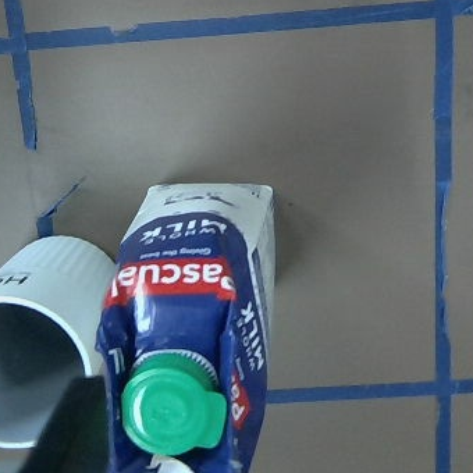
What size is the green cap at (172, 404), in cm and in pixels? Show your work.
True size ≈ 3.3 cm
Opposite edges: (123, 404), (226, 404)
Size in the image = 226 - 123 = 103 px
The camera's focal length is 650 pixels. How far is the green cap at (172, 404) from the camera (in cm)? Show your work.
Distance from the camera = focal length × true size / size in the image = 650 × 3.3 / 103 = 20.8 cm
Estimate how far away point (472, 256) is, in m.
0.396
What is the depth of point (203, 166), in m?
0.388
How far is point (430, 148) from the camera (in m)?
0.382
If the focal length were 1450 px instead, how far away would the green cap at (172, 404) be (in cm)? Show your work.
Distance from the camera = focal length × true size / size in the image = 1450 × 3.3 / 103 = 46.5 cm
